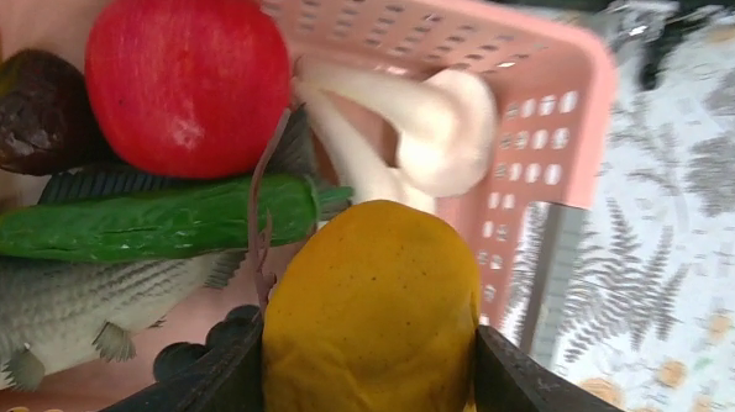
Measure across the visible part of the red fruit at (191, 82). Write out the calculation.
Real span ≈ 7.4 cm
Opposite edges: (87, 82), (289, 82)
Span in pixels = 289 − 87 = 202 px
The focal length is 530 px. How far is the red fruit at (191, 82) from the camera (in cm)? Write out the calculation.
Depth = focal length × real span ÷ span in pixels = 530 × 7.4 ÷ 202 = 19.4 cm
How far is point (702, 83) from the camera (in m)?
0.299
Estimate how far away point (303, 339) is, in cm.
12.2
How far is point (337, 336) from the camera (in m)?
0.120
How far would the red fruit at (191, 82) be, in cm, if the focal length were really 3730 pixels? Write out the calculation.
Depth = focal length × real span ÷ span in pixels = 3730 × 7.4 ÷ 202 = 136.6 cm
